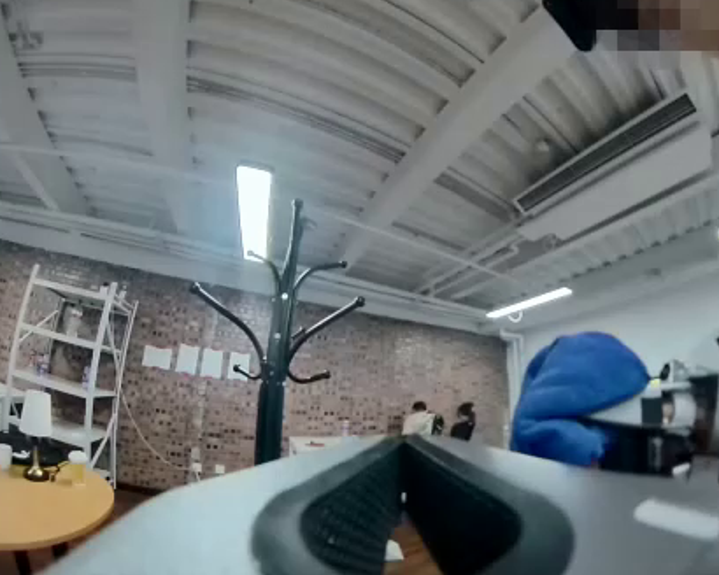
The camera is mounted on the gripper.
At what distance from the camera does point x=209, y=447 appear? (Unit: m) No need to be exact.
2.09 meters
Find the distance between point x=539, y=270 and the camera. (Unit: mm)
2876 millimeters
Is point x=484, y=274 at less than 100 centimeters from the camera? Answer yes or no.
no
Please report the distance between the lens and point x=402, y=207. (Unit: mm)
1851 millimeters
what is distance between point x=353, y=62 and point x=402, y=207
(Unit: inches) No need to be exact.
39 inches
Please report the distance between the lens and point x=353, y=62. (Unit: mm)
1146 millimeters
